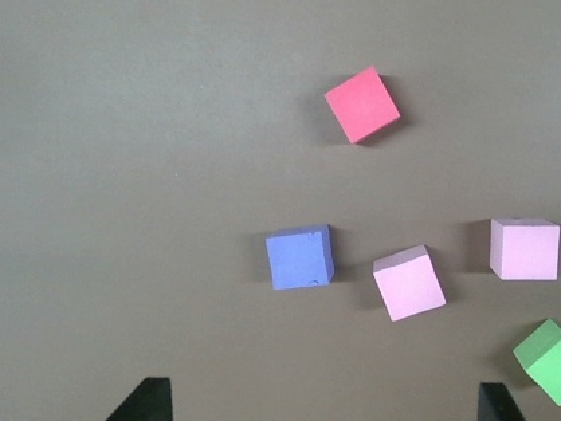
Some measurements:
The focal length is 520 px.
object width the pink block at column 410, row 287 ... 6.1 cm
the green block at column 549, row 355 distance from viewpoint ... 57.1 cm
